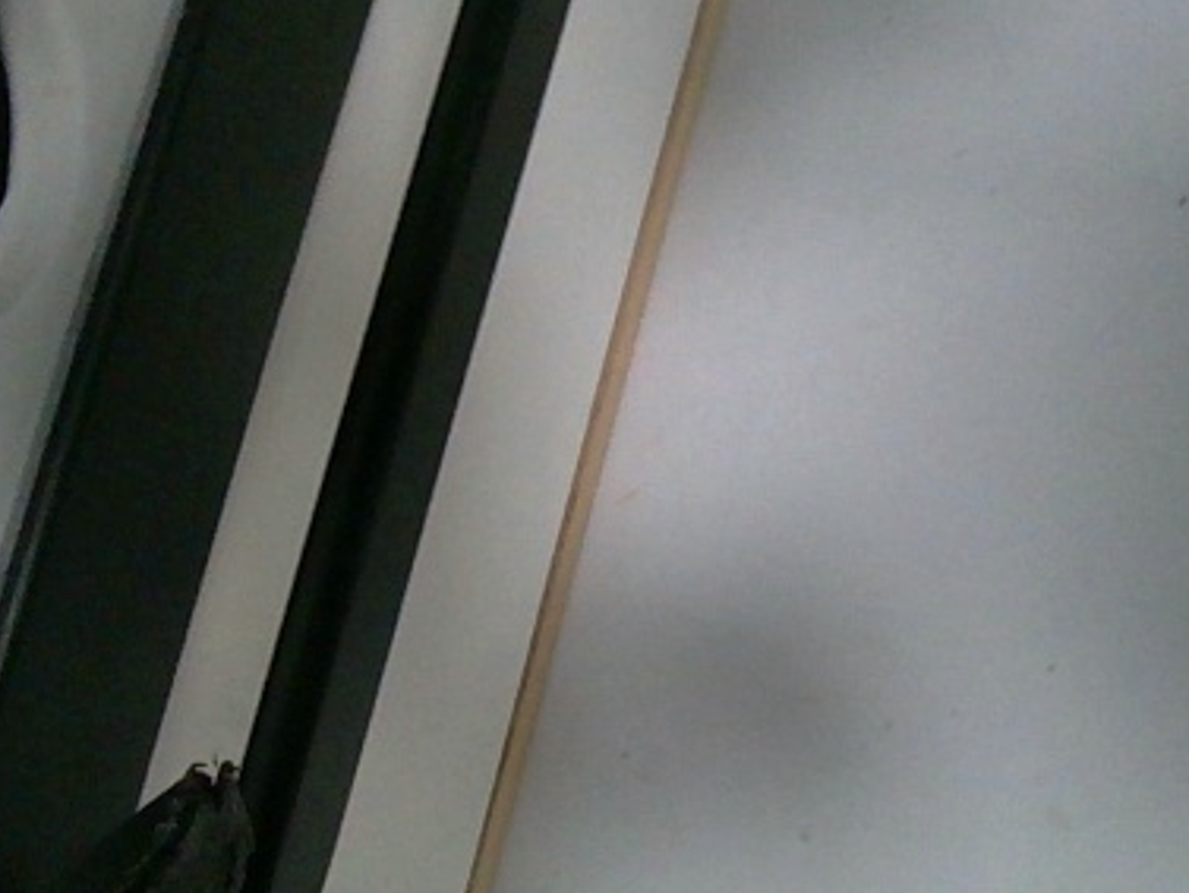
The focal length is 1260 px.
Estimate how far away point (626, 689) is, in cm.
28.7
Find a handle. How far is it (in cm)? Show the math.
Location: (398, 373)
Opposite edges: (362, 355), (462, 383)
Apparent size = √((462 − 362)² + (383 − 355)²) = 104 px
True size ≈ 1.4 cm
Depth = focal length × true size / apparent size = 1260 × 1.4 / 104 = 17.0 cm
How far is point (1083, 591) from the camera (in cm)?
26.5
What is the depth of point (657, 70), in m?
0.283
